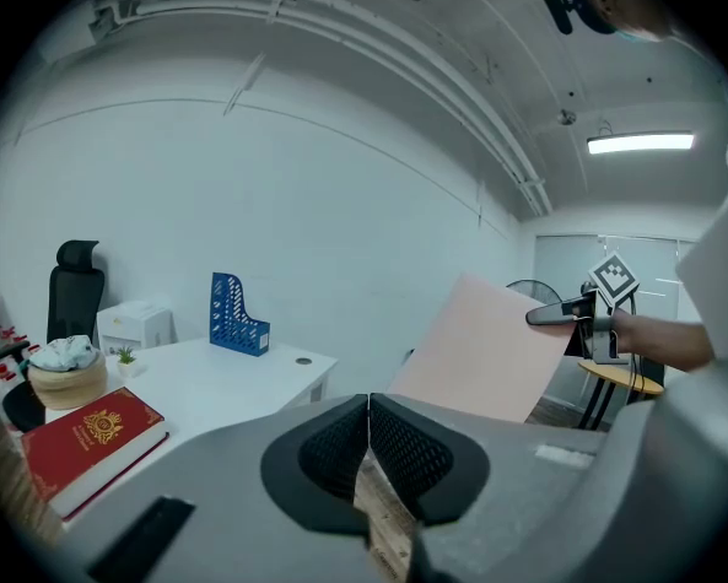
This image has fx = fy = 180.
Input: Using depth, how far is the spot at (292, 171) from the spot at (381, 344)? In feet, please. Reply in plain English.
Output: They're about 4.5 ft apart.
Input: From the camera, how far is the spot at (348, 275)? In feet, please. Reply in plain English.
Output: That's 4.1 ft.
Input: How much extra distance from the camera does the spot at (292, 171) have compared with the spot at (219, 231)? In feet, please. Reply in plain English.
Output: The spot at (292, 171) is 0.5 ft farther back.
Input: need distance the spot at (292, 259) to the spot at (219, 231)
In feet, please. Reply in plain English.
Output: Straight line: 1.5 ft.
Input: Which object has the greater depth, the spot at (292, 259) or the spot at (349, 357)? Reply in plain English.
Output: It's the spot at (349, 357).
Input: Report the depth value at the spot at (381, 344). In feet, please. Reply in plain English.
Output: The depth is 4.7 ft.
